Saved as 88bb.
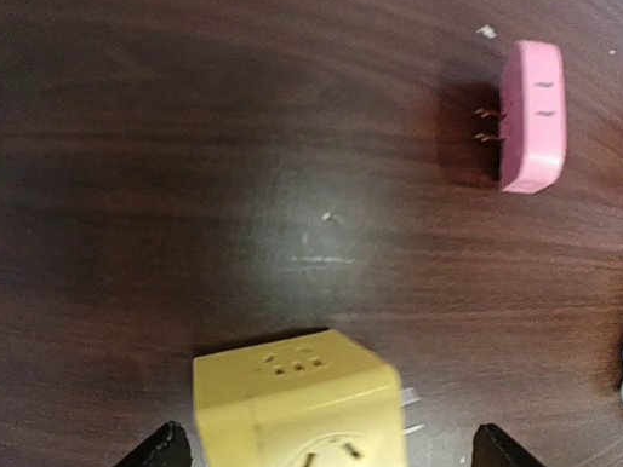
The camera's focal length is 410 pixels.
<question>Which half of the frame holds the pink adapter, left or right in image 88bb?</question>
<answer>Right.</answer>
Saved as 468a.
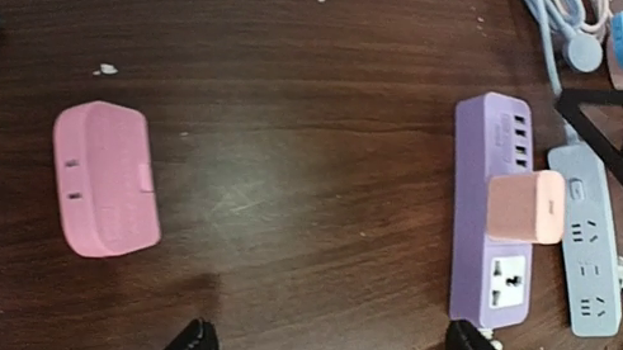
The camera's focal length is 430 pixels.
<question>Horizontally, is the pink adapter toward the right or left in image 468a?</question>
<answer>Left.</answer>
